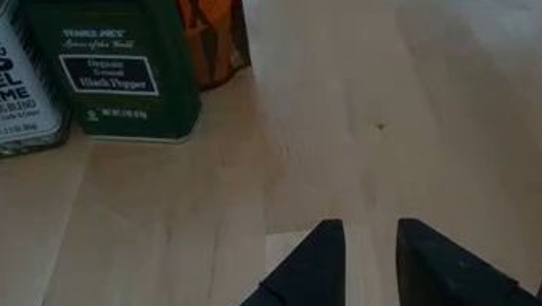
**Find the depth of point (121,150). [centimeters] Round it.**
Close to 27 cm.

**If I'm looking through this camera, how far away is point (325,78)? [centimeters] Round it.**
I'd estimate 29 cm.

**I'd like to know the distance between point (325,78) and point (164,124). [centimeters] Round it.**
That's roughly 9 cm.

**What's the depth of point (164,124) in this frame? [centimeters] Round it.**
That's 26 cm.

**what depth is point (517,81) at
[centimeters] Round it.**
Roughly 27 cm.

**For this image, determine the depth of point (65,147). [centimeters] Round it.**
The camera is 28 cm from point (65,147).

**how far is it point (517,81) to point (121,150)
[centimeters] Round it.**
My estimate is 21 cm.

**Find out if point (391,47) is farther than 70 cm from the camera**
no

